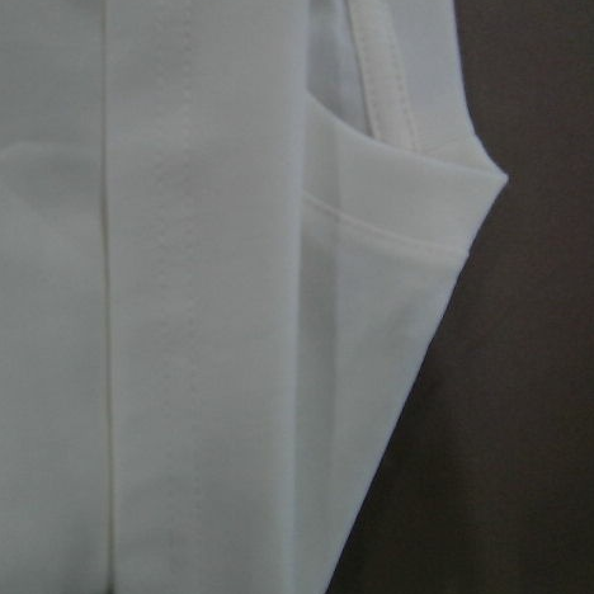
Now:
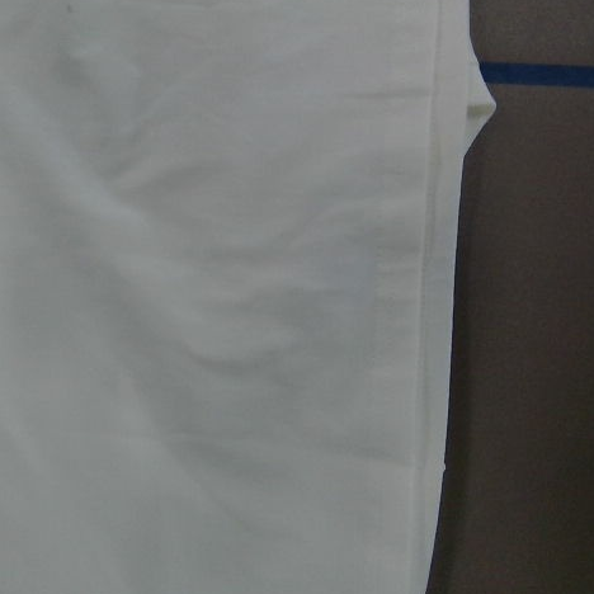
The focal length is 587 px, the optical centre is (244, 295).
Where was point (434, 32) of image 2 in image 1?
out of view
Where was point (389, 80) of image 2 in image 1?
out of view
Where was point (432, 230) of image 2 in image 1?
out of view
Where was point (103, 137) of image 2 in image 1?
out of view
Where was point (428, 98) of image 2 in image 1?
out of view
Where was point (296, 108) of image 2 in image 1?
out of view
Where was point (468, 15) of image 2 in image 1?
out of view
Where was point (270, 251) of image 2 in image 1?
out of view
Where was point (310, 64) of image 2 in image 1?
out of view
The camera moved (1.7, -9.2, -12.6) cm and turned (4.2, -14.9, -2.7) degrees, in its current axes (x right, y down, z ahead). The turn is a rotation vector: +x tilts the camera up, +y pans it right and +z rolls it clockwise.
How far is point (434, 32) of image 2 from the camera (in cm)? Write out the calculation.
Match in image 1: out of view, so can't triangulate
Depth ≈ 27.6 cm
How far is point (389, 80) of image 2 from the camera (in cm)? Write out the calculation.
Match in image 1: out of view, so can't triangulate
Depth ≈ 27.6 cm
